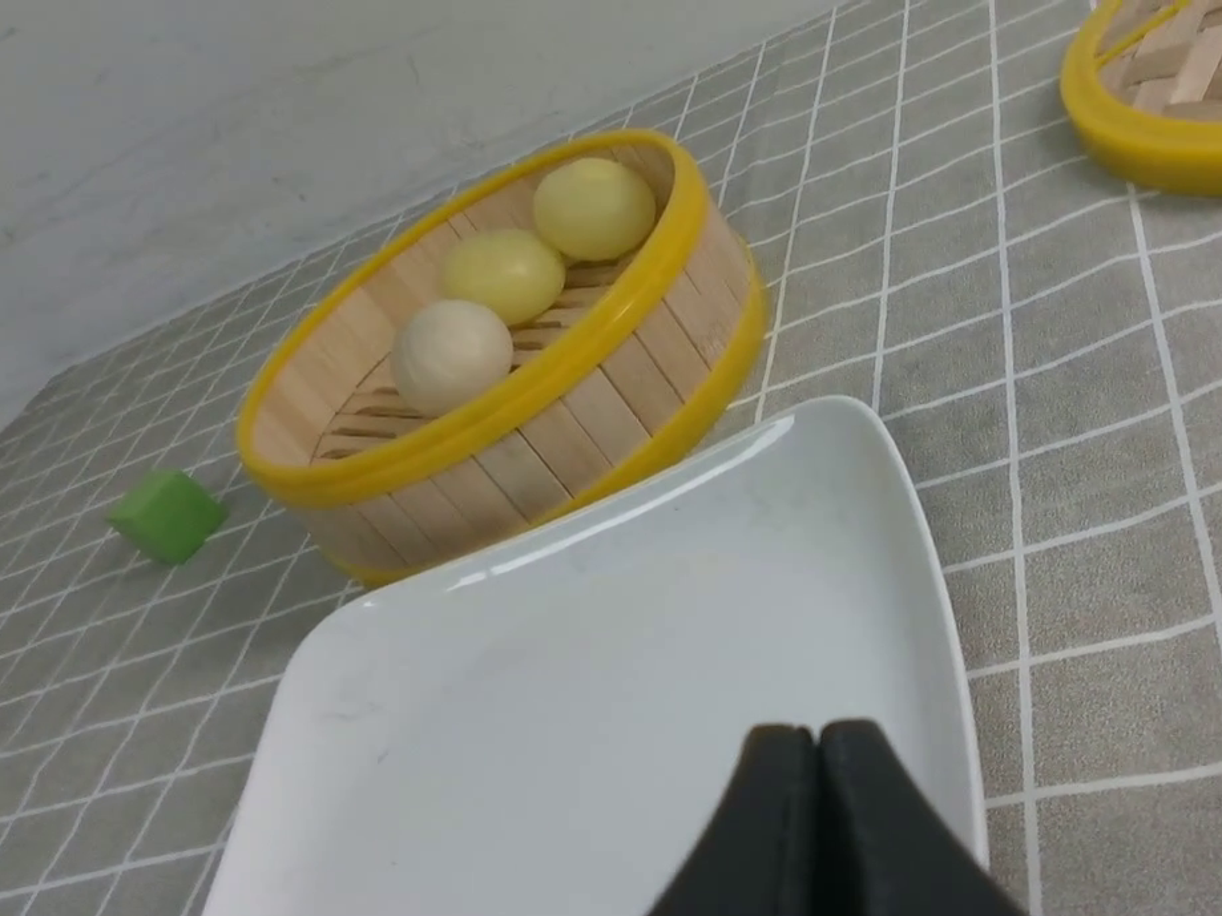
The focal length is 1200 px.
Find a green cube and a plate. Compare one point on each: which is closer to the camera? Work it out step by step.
Green cube: pixel (169, 513), depth ≈ 61.1 cm
Plate: pixel (517, 706), depth ≈ 39.3 cm
Compare the depths: 39.3 < 61.1
Closer to the camera: plate
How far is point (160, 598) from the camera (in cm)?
60.8
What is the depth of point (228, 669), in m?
0.520
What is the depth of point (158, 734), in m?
0.510
